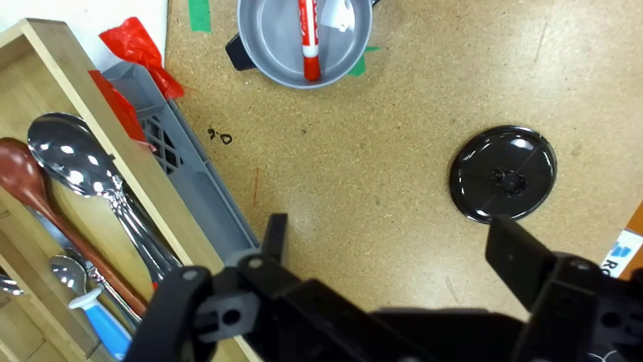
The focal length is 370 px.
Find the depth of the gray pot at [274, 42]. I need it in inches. 16.0
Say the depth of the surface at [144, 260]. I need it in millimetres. 340
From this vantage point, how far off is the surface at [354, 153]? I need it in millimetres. 443
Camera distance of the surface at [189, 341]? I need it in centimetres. 8.5
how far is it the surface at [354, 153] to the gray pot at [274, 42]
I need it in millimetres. 155
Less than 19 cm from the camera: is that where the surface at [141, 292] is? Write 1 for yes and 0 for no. 0
